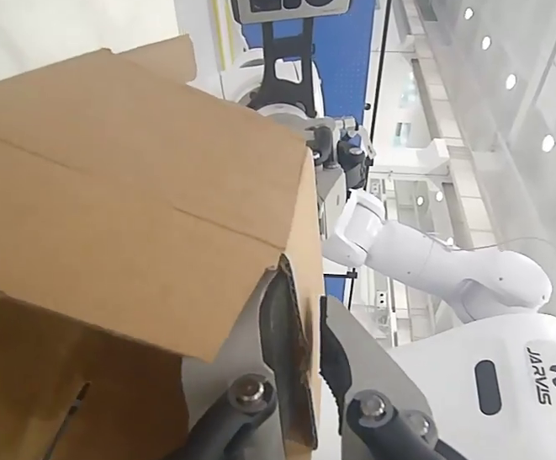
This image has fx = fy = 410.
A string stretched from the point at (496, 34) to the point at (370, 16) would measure 4.49m.
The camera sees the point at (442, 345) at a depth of 0.49m.
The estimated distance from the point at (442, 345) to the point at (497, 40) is 7.22m.
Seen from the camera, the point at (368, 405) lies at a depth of 0.08m.
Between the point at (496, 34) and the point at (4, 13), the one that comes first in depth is the point at (4, 13).
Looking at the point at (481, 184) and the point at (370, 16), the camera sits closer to the point at (370, 16).
